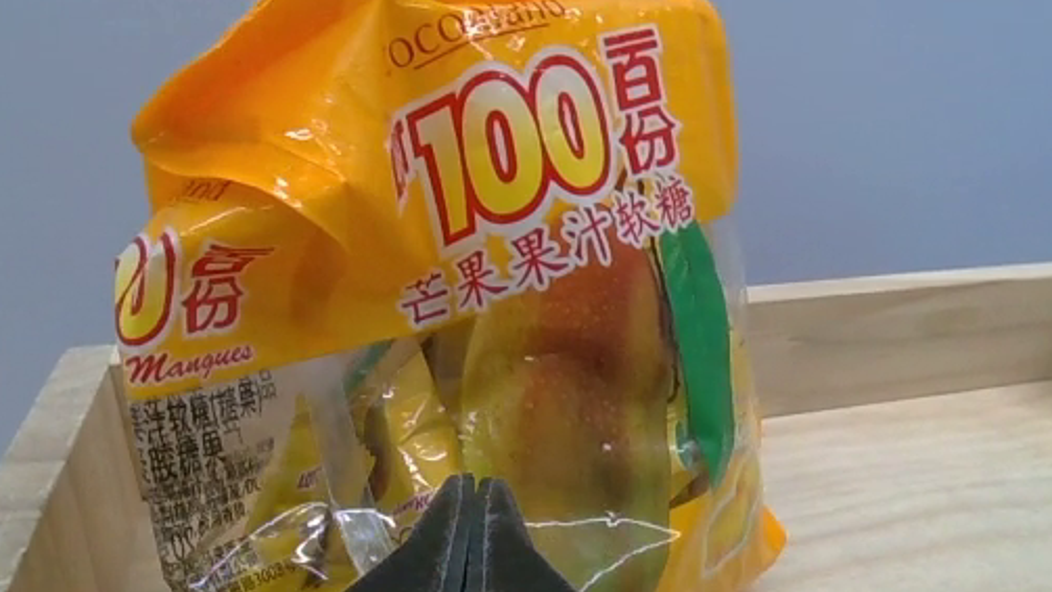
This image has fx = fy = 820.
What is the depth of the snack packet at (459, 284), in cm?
16.0
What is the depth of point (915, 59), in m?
0.378
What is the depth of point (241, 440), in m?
0.149
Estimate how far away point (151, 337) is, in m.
0.143
